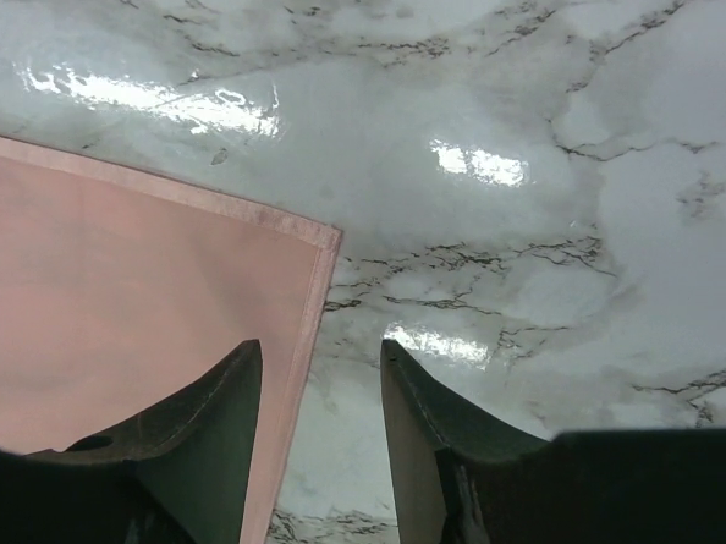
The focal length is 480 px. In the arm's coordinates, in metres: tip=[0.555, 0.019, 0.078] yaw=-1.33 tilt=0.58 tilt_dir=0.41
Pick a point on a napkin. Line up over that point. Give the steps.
Napkin: at (104, 298)
Where the gripper would land: (339, 296)
Offset right in the picture ≈ -0.107 m
Offset up in the picture ≈ -0.004 m
Picture right, in the arm's axes = (cos(yaw), sin(yaw)) = (cos(-1.33), sin(-1.33)) = (0.238, -0.971)
Picture up, in the arm's axes = (-sin(yaw), cos(yaw)) = (0.971, 0.238)
Move = offset right · picture right + offset up · picture up = -0.107 · (0.238, -0.971) + (-0.004) · (0.971, 0.238) = (-0.029, 0.103) m
Goal = tip + move = (0.555, 0.019) + (-0.029, 0.103) = (0.526, 0.122) m
Distance to move = √((-0.029)² + 0.103²) = 0.107 m
Lined up before moving (within 0.02 m)? 0.107 ≥ 0.02, so no
